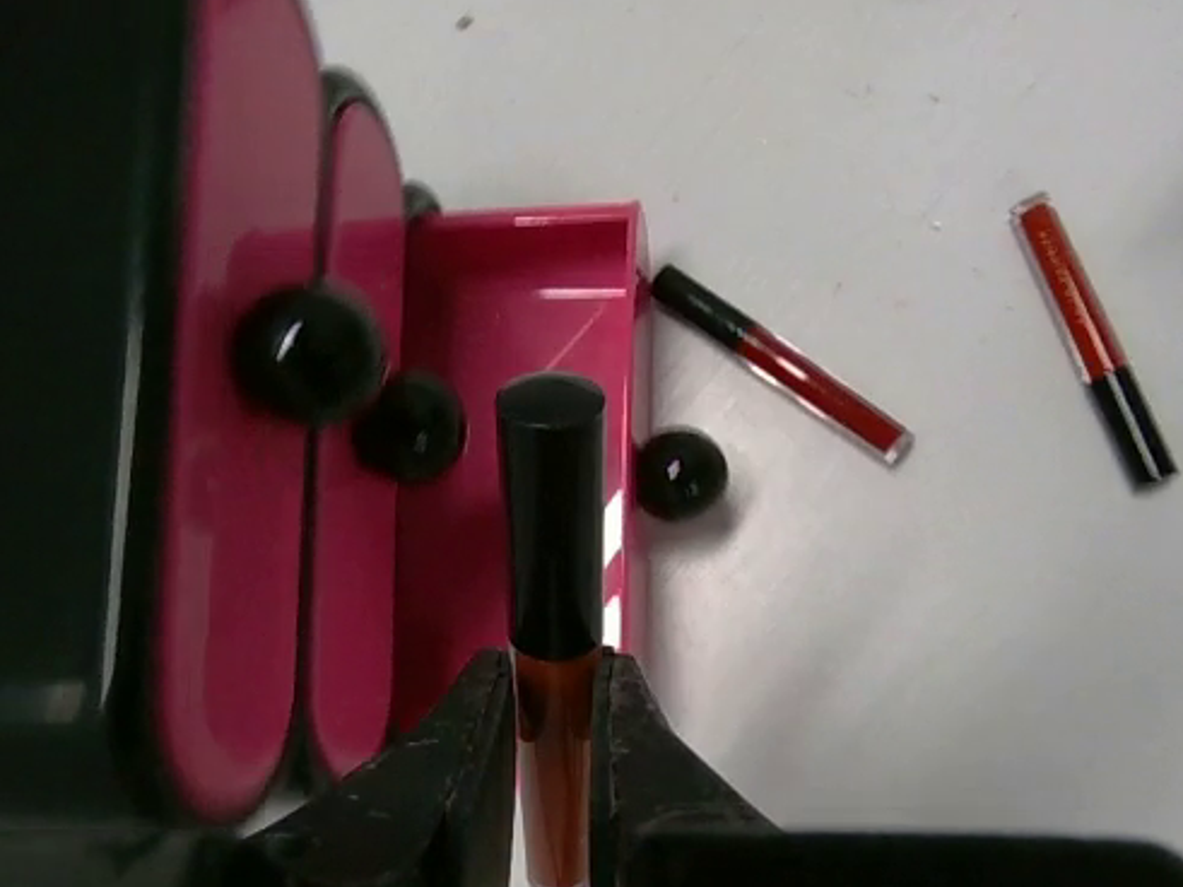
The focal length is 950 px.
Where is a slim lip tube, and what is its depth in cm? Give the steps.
Pixel: (690, 300)
Edges: (654, 277), (906, 451)
Apparent size = sqrt((906 - 654)^2 + (451 - 277)^2) = 306 px
Actual size: about 10.6 cm
Depth = focal length * actual size / apparent size = 950 * 10.6 / 306 = 32.9 cm
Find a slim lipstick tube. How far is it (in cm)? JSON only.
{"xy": [550, 415], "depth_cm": 11.2}
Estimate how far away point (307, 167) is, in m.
0.216
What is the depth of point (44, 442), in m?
0.161
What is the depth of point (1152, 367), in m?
0.312
